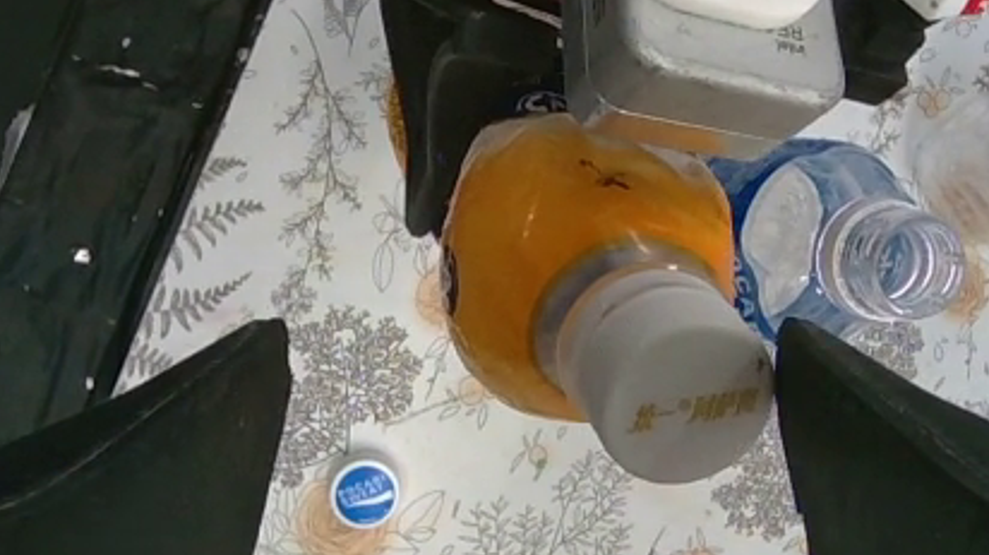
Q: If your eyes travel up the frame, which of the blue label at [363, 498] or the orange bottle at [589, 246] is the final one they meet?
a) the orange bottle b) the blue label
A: a
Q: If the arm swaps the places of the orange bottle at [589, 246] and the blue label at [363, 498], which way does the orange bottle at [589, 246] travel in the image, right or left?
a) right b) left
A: b
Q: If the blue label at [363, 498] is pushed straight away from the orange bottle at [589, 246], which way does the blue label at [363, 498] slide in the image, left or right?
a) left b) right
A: a
